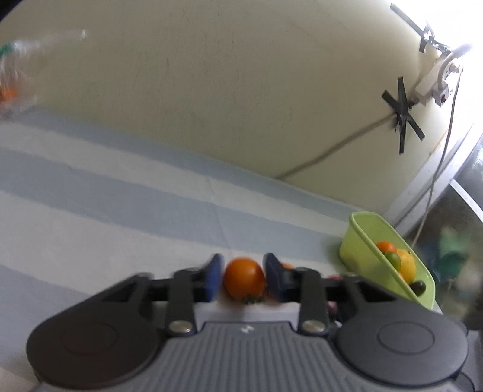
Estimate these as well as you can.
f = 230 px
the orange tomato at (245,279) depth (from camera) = 14.3 cm
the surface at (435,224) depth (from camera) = 49.3 cm
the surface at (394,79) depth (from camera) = 30.5 cm
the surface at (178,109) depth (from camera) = 27.1 cm
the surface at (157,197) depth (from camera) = 19.7 cm
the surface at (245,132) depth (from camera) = 32.5 cm
